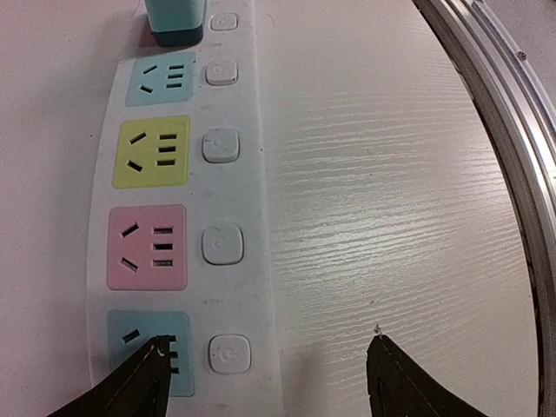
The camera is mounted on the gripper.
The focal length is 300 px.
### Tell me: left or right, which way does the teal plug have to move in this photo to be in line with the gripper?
right

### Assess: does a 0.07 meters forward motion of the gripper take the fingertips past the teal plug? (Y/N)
N

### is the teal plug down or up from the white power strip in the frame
up

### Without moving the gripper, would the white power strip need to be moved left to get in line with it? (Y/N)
N

